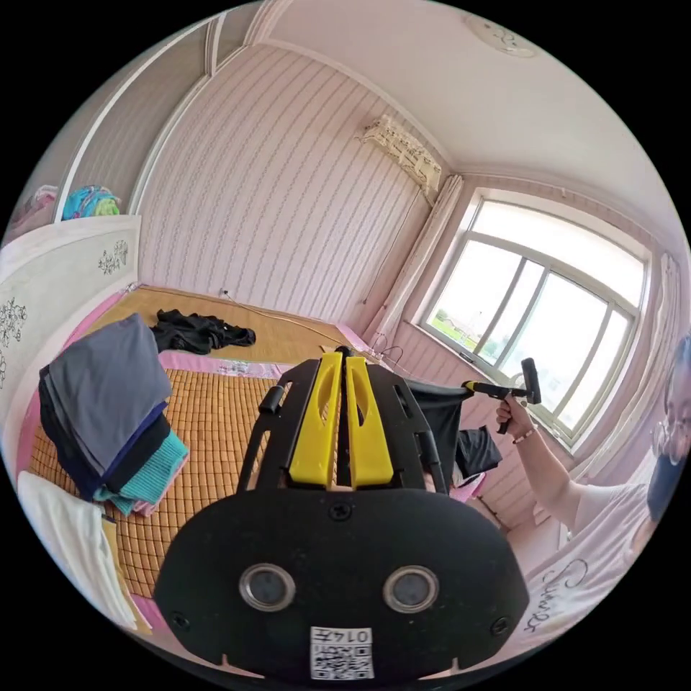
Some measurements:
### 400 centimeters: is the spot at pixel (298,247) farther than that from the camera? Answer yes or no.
No.

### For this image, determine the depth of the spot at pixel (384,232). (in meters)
2.179 meters.

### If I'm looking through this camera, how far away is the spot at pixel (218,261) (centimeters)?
153.5 centimeters.

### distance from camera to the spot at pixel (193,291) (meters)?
1.542 meters.

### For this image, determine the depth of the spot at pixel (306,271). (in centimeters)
203.1 centimeters.

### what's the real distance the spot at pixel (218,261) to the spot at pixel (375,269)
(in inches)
70.6 inches.

